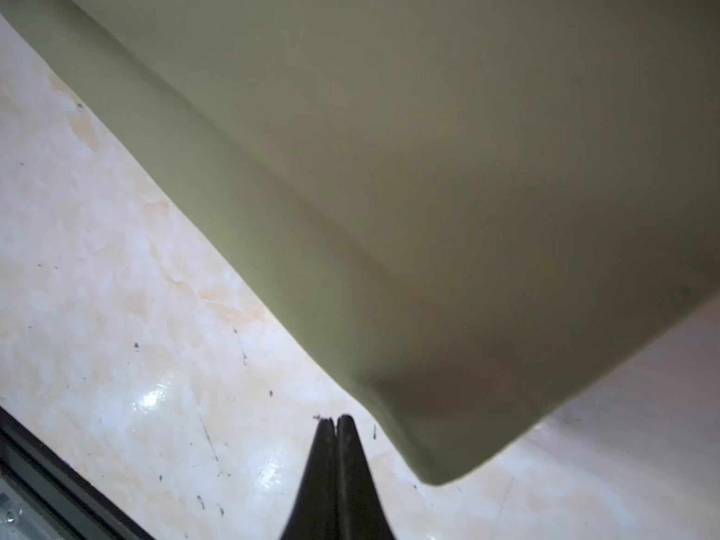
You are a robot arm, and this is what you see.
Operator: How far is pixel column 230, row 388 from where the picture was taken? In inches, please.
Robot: Around 6.0 in
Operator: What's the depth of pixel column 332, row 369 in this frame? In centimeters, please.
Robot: Around 13.4 cm
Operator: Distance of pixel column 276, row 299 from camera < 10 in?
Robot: Yes
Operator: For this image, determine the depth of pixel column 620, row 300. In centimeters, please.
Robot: Around 10.0 cm
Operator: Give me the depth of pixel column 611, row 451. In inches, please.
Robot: Around 4.3 in
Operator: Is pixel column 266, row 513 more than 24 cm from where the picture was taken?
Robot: No
